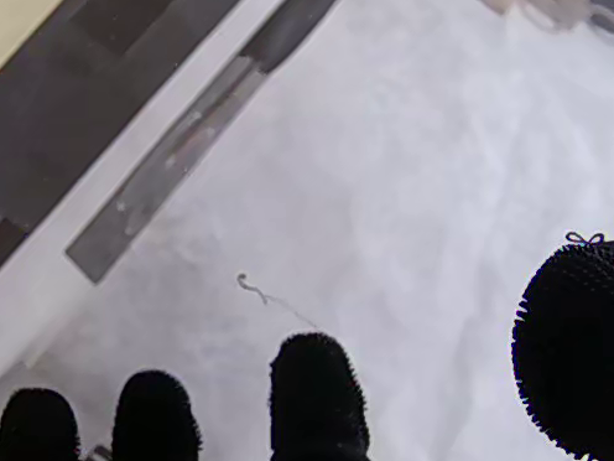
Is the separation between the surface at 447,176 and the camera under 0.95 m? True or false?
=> True
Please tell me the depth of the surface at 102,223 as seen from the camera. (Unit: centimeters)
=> About 48.1 cm
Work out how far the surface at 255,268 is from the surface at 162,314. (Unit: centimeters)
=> About 8.1 cm
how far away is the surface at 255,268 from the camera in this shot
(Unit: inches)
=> About 20.4 in
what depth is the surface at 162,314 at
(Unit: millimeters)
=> About 481 mm
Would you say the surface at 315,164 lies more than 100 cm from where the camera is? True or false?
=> False
